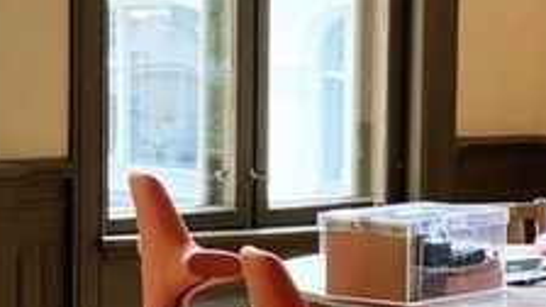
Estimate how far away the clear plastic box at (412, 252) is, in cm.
547.7
